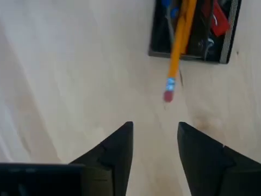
does point column 194, row 131 sit closer to the lens than point column 56, row 139 does
Answer in JSON.
Answer: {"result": true}
does point column 226, row 49 sit further than 12 inches away from the lens
Answer in JSON.
Answer: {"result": false}
How far apart are point column 100, row 87 and point column 226, row 49 in real space, point to point in inches? Answer in JSON.
Answer: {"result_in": 7.7}
distance point column 121, row 98 and point column 196, row 112
[inches] Answer in JSON.
Answer: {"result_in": 4.8}
Depth reading at point column 121, row 98 in inches? Answer in JSON.
Answer: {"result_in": 11.1}
the camera and point column 141, row 82 less than 20 inches apart? Answer in JSON.
Answer: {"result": true}
